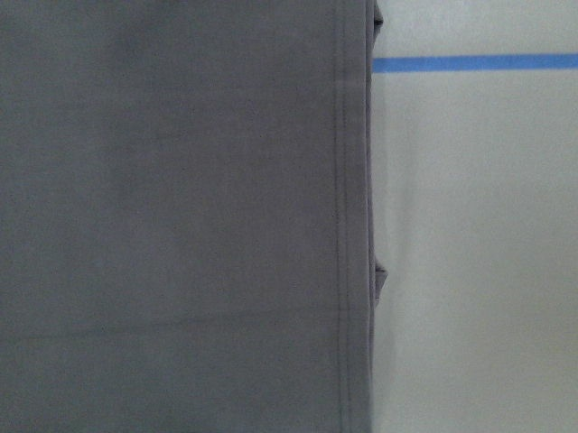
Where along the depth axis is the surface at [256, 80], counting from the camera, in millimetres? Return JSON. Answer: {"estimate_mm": 283}
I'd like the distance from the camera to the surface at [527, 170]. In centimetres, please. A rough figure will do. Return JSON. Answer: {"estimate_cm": 27}
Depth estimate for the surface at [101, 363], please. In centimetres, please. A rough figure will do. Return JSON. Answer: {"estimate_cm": 30}
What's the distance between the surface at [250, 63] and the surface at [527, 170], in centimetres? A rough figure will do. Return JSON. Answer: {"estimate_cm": 20}
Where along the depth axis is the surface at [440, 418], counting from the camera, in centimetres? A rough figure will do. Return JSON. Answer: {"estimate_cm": 28}
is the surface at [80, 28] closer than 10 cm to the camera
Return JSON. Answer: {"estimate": false}
